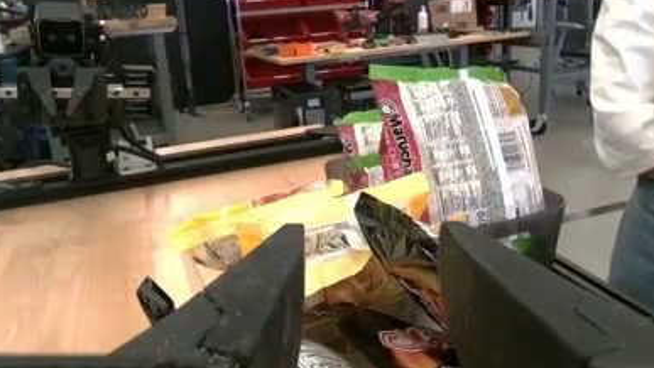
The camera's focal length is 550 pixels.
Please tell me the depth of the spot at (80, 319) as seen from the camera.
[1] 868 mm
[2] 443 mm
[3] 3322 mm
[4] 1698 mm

2

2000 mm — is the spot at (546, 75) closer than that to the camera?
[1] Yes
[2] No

2

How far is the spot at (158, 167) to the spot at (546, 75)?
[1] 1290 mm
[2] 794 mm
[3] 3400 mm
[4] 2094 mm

3

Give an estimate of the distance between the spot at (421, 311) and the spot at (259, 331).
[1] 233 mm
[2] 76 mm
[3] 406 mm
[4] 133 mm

1

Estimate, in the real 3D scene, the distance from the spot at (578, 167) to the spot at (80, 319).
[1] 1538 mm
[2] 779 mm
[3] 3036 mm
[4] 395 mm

3

